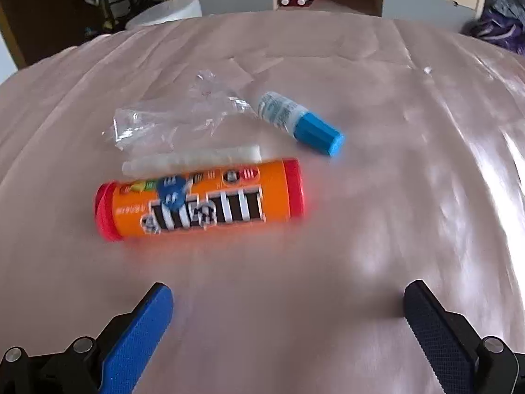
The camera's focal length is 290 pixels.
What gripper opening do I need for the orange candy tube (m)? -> 0.025 m
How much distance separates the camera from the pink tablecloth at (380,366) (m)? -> 0.095 m
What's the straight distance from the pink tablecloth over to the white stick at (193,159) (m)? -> 0.144 m
